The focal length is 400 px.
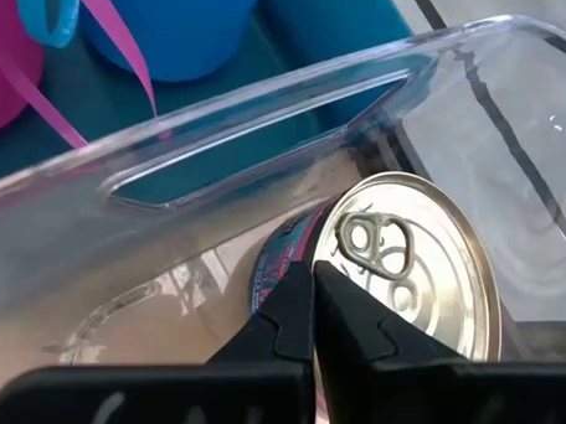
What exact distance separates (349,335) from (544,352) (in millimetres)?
183

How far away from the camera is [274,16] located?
0.192m

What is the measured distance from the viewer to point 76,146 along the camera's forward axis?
15.6cm

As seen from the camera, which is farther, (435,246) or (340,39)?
(340,39)

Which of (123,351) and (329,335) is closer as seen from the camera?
(329,335)

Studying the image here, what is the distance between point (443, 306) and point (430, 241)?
0.073ft

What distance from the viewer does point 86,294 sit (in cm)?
15.1

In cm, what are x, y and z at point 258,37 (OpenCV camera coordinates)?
(-1.2, -8.8, 20.2)

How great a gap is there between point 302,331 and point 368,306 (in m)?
0.017

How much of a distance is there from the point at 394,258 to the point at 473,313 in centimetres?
3.4

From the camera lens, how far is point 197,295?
0.162m

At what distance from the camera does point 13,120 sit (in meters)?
0.154

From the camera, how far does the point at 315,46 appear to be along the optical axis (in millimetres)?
180

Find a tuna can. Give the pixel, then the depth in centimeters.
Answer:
(415, 273), 13.3 centimeters

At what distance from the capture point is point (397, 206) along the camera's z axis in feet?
0.442

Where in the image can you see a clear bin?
[252,150]

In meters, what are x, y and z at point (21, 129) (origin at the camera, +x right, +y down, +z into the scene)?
(-0.103, -0.032, 0.155)

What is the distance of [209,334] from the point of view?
16.0 centimetres

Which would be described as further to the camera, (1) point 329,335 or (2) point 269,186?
(2) point 269,186
